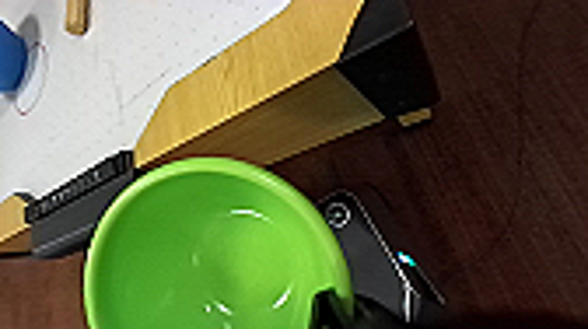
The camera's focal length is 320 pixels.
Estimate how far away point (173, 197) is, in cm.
16.7
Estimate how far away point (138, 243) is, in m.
0.17
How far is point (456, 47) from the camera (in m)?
0.90
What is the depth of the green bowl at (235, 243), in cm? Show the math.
Physical size ≈ 12.3 cm
Edge pixels: (92, 243), (337, 243)
Size in the image = 337 - 92 = 245 px
Depth = focal length × physical size / size in the image = 320 × 12.3 / 245 = 16.1 cm
